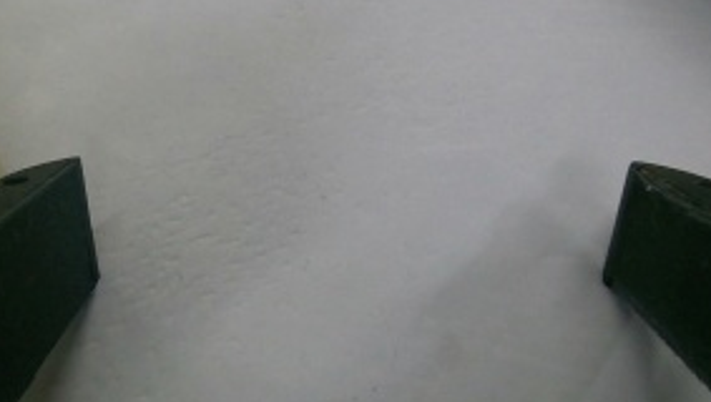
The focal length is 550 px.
Pixel column 506, row 101 has a depth from the camera of 11.6 cm.
From the lens, pixel column 144, row 350 is about 8.9 cm away.
The distance of pixel column 21, row 282 from pixel column 501, row 342 is about 7.4 cm.
Between pixel column 61, row 144 and pixel column 654, row 302, the one closer to the camera is pixel column 654, row 302.
Of pixel column 501, row 342 and pixel column 21, row 282, the camera is closer to pixel column 21, row 282.
The scene depth at pixel column 6, row 275 is 6.4 cm.
